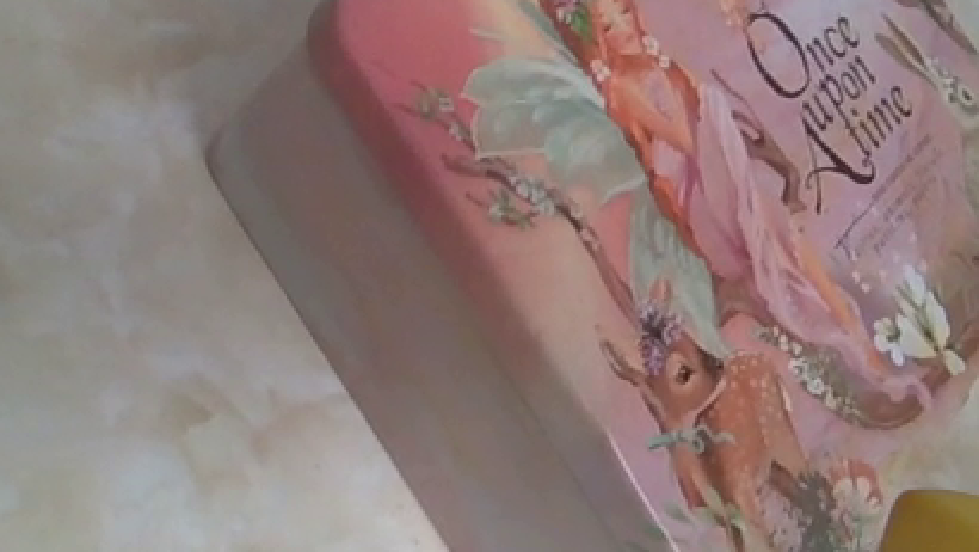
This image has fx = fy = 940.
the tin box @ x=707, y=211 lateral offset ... right by 7 cm
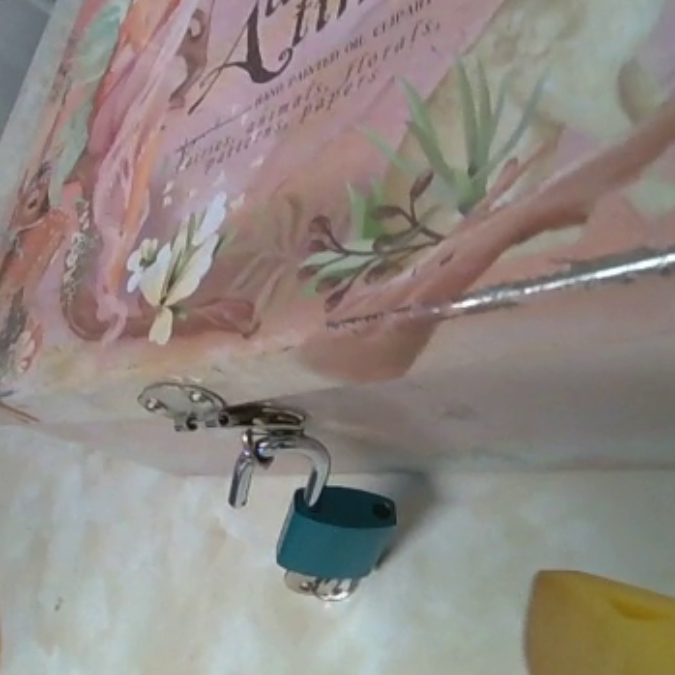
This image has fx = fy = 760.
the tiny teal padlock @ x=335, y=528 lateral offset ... right by 2 cm
